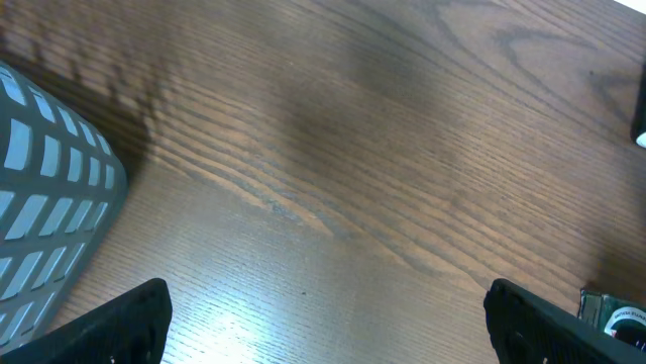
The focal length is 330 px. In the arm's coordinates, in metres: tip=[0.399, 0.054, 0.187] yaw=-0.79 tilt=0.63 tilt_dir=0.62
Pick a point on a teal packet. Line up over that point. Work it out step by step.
Teal packet: pixel (613, 314)
Spot straight below the gripper: (297, 257)
Error right in the picture ≈ 0.270 m
Error up in the picture ≈ -0.045 m
Picture right, in the arm's axes = (cos(yaw), sin(yaw)) = (cos(-0.79), sin(-0.79)) = (0.704, -0.710)
Picture up, in the arm's axes = (-sin(yaw), cos(yaw)) = (0.710, 0.704)
Move = error right × picture right + error up × picture up = 0.270 × (0.704, -0.710) + (-0.045) × (0.710, 0.704) = (0.158, -0.223) m
New position = tip + move = (0.399, 0.054) + (0.158, -0.223) = (0.557, -0.169) m
Length of the move = √(0.158² + (-0.223)²) = 0.273 m
Lined up before the move (within 0.02 m)? 0.273 ≥ 0.02, so no
